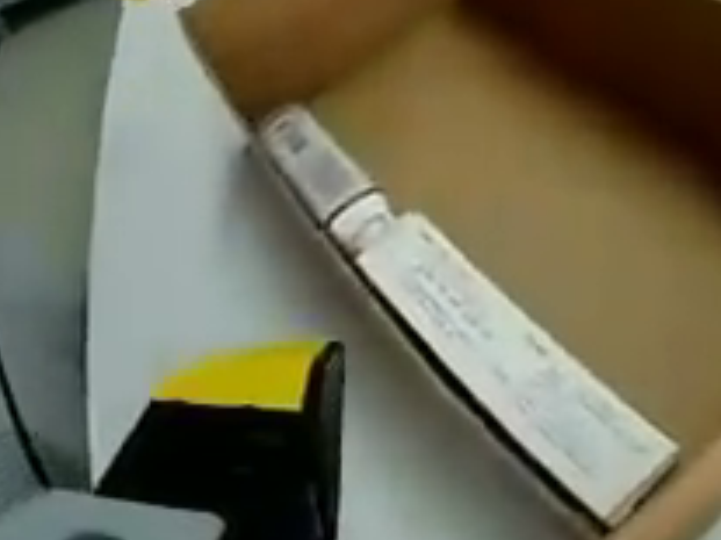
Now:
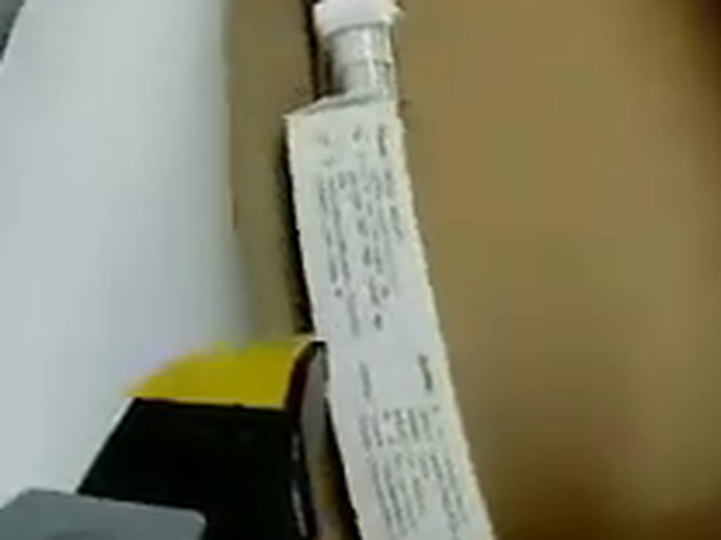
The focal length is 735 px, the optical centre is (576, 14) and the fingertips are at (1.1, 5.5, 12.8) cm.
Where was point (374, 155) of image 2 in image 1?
[427, 246]
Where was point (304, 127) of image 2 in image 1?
[371, 258]
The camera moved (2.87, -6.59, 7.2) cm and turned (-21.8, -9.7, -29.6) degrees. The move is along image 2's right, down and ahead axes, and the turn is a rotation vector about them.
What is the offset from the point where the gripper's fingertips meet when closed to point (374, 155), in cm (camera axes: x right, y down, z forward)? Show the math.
Same point in image 1: (427, 246)
Lens distortion: small
Without the rotation = (427, 246) rotated by (21.8, 9.7, 29.6) degrees = (532, -99)
Disparity in y = -99 - 155 = -254 px
Pixels from centre = -99 - 14 = -113 px
Depth = (focal length * move down - pixels from centre * move ahead) / disparity = (735 * (-6.59) - (-113) * 7.2) / (-254) = (-4843.65 - (-813.6)) / (-254) = -4030.05 / (-254) = 15.9 cm
Right of the camera ≈ -4.6 cm
Down from the camera ≈ 3.2 cm
Offset = (right, down, depth) - fingertips = (-4.6, 3.2, 15.9) - (1.1, 5.5, 12.8) = (-5.7, -2.3, 3.1) cm
Would closing now pinch that exact spot? no
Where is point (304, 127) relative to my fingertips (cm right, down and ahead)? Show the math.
Same point in image 1: (371, 258)
Lens distortion: large, but it mostly cancels out here
Without the rotation = (371, 258) rotated by (21.8, 9.7, 29.6) degrees = (482, -115)
Disparity in y = -115 - 127 = -242 px
Pixels from centre = -115 - 14 = -129 px
Depth = (focal length * move down - pixels from centre * move ahead) / disparity = (735 * (-6.59) - (-129) * 7.2) / (-242) = (-4843.65 - (-928.8)) / (-242) = -3914.85 / (-242) = 16.2 cm
Right of the camera ≈ -6.4 cm
Down from the camera ≈ 2.6 cm
Offset = (right, down, depth) - fingertips = (-6.4, 2.6, 16.2) - (1.1, 5.5, 12.8) = (-7.5, -2.9, 3.4) cm
Would closing now pinch that exact spot? no
